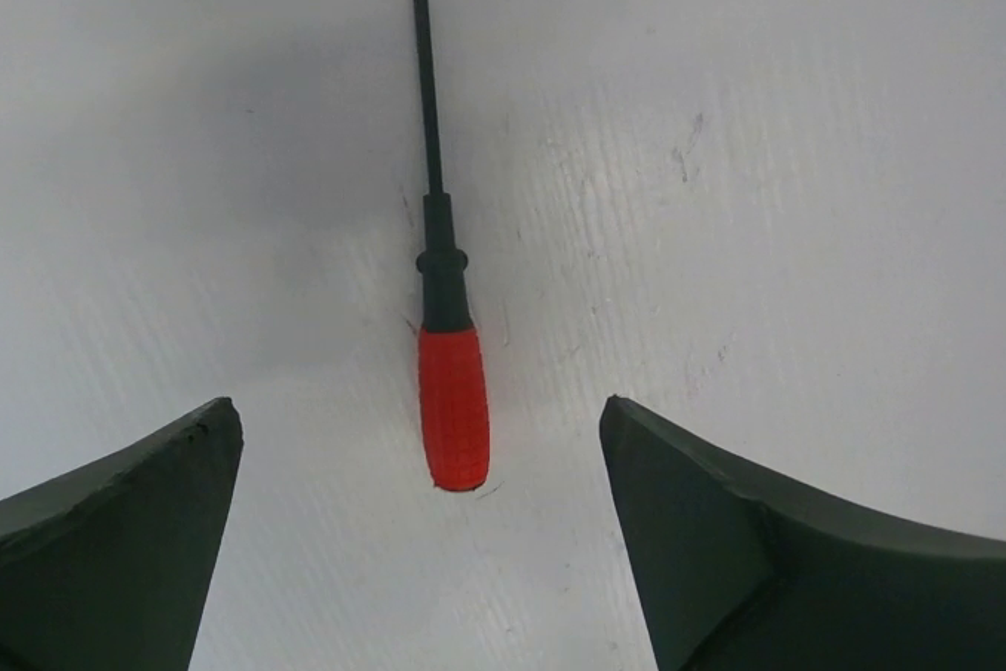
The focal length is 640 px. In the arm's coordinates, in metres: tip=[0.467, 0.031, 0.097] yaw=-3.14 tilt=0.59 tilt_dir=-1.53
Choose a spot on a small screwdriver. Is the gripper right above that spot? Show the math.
Small screwdriver: at (451, 394)
Going straight down, the gripper lands at: (429, 330)
Error right in the picture ~ 0.008 m
Error up in the picture ~ -0.021 m
Picture right, in the arm's axes = (cos(yaw), sin(yaw)) = (cos(-3.14), sin(-3.14)) = (-1.000, -0.002)
Picture up, in the arm's axes = (-sin(yaw), cos(yaw)) = (0.002, -1.000)
Move = error right * picture right + error up * picture up = 0.008 * (-1.000, -0.002) + (-0.021) * (0.002, -1.000) = (-0.008, 0.021) m
New position = tip + move = (0.467, 0.031) + (-0.008, 0.021) = (0.459, 0.052) m
Length of the move = sqrt((-0.008)**2 + 0.021**2) = 0.022 m
Lined up (within 0.02 m)? 0.022 >= 0.02, so no
